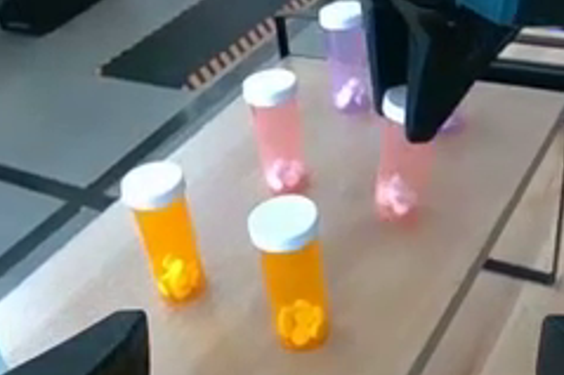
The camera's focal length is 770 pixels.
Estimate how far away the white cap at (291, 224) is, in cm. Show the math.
Physical size ≈ 2.6 cm
Endpoints: (248, 224), (317, 224)
Apparent size = 317 − 248 = 69 px
Distance from the camera = focal length × physical size / apparent size = 770 × 2.6 / 69 = 29.0 cm
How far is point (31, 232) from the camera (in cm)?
216.2
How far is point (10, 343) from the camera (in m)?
0.343
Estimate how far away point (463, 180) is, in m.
0.391
